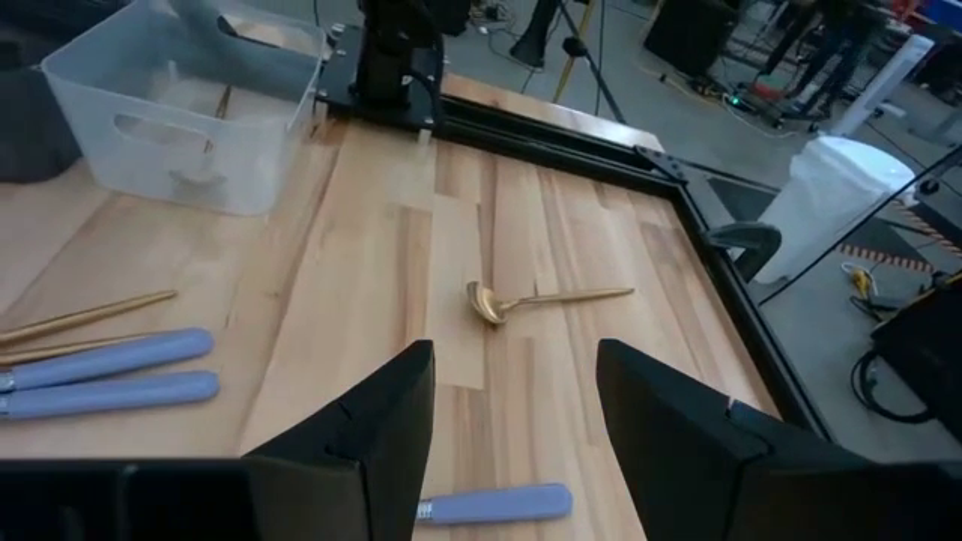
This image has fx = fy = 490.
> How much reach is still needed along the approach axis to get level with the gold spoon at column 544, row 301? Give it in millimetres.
approximately 267 mm
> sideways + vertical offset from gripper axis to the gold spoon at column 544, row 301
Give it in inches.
1.7 in to the right, 4.1 in down
